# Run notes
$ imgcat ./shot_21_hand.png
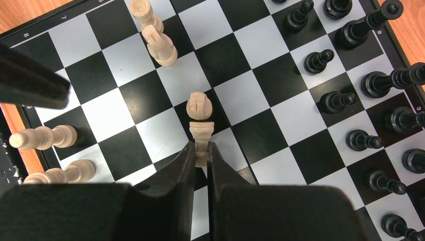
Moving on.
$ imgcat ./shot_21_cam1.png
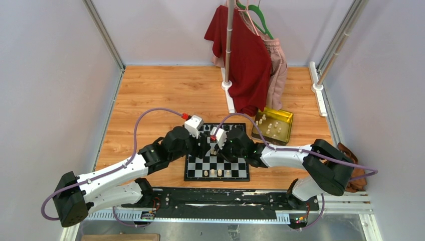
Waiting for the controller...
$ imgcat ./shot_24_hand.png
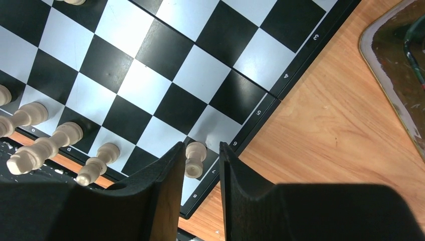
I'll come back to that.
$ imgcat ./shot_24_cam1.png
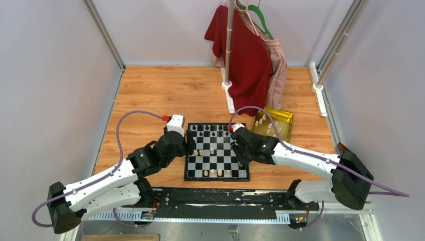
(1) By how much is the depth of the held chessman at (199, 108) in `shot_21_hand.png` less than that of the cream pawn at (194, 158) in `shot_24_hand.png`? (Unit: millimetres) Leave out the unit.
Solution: 33
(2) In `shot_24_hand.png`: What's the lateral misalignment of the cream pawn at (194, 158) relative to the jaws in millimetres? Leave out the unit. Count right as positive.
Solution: -6
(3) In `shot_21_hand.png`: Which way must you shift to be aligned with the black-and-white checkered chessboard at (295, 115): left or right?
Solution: right
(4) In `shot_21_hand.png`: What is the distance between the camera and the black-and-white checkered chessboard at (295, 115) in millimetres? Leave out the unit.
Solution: 159
